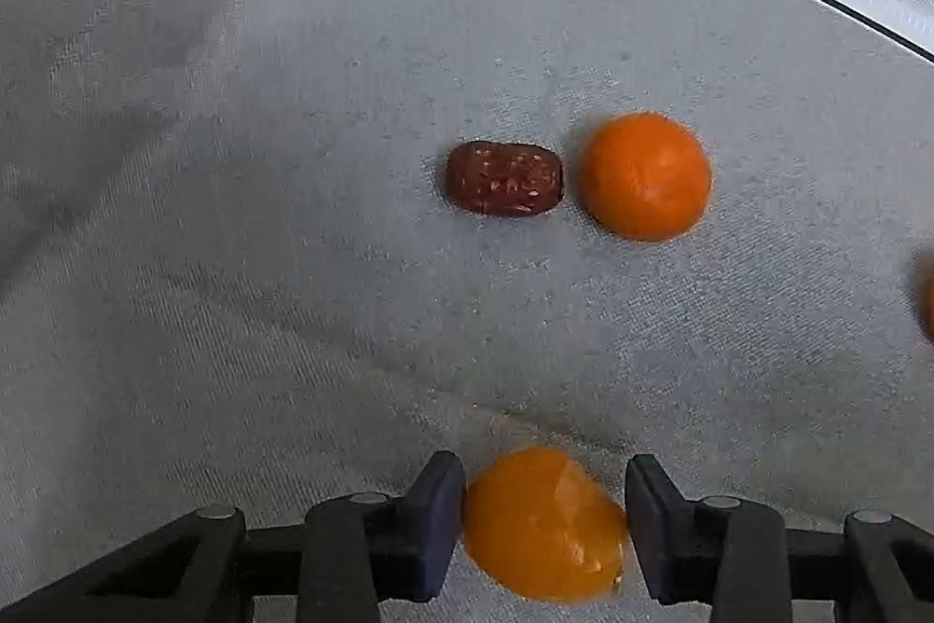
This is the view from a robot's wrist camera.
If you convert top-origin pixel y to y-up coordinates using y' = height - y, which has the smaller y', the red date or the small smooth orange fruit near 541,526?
the small smooth orange fruit

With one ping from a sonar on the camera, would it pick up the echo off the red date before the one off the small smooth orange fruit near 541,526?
no

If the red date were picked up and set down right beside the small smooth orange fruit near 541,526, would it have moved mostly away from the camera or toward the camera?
toward the camera

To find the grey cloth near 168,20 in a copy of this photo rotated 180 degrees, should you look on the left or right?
right

